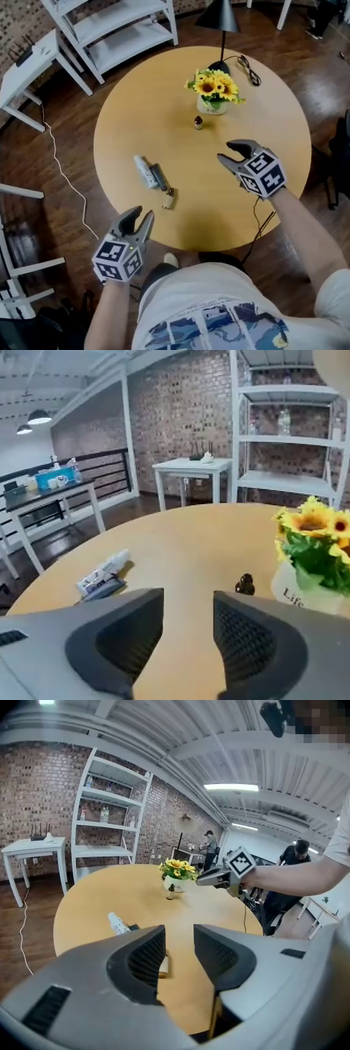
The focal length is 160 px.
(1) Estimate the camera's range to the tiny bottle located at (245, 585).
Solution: 223 mm
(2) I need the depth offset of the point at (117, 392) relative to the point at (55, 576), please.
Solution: 2361 mm
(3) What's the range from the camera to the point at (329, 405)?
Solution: 1023 mm
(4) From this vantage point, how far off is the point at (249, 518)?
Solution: 533 mm
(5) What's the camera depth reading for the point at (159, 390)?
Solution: 2218 mm
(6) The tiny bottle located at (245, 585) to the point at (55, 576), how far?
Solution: 441 mm
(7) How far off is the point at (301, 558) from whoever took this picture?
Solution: 181 mm
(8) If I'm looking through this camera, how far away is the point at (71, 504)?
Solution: 2726 mm
